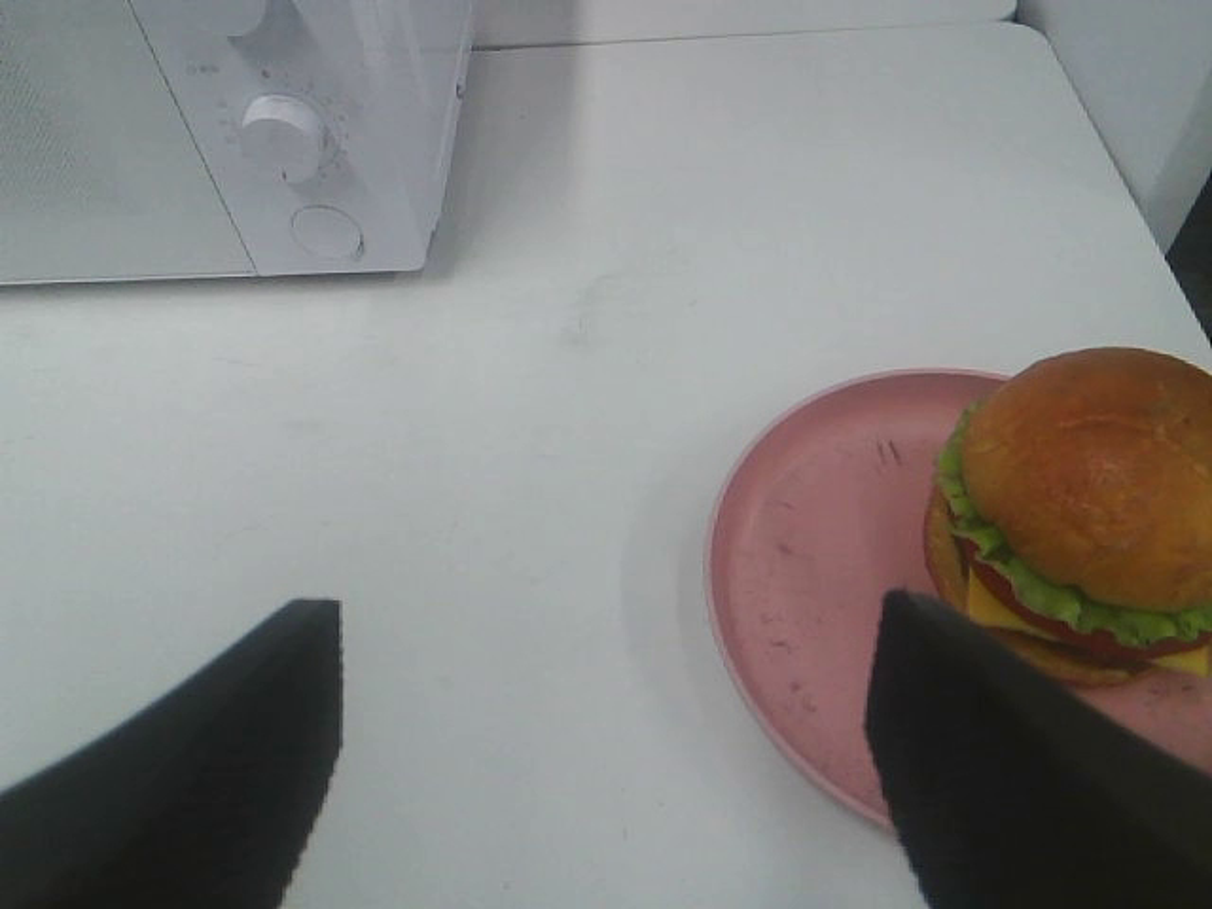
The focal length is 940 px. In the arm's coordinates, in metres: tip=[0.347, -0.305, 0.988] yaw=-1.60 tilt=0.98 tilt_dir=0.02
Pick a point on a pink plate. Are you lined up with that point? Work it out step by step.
Pink plate: pixel (817, 550)
Spot straight below the gripper: below the image
Gap right in the image ≈ 0.080 m
Gap up in the image ≈ 0.141 m
Image right, in the arm's axes = (cos(yaw), sin(yaw)) = (cos(-1.60), sin(-1.60)) = (-0.029, -1.000)
Image up, in the arm's axes = (-sin(yaw), cos(yaw)) = (1.000, -0.029)
Move = gap right × image right + gap up × image up = 0.080 × (-0.029, -1.000) + 0.141 × (1.000, -0.029) = (0.139, -0.084) m
New position = tip + move = (0.347, -0.305) + (0.139, -0.084) = (0.486, -0.389) m
Distance to move = √(0.139² + (-0.084)²) = 0.162 m
Lined up (within 0.02 m)? 0.162 ≥ 0.02, so no
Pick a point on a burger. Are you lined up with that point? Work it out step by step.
Burger: pixel (1089, 493)
Spot straight below the gripper: below the image
Gap right in the image ≈ 0.144 m
Gap up in the image ≈ 0.106 m
Image right, in the arm's axes = (cos(yaw), sin(yaw)) = (cos(-1.60), sin(-1.60)) = (-0.029, -1.000)
Image up, in the arm's axes = (-sin(yaw), cos(yaw)) = (1.000, -0.029)
Move = gap right × image right + gap up × image up = 0.144 × (-0.029, -1.000) + 0.106 × (1.000, -0.029) = (0.102, -0.147) m
New position = tip + move = (0.347, -0.305) + (0.102, -0.147) = (0.449, -0.452) m
Distance to move = √(0.102² + (-0.147)²) = 0.179 m
Lined up (within 0.02 m)? 0.179 ≥ 0.02, so no
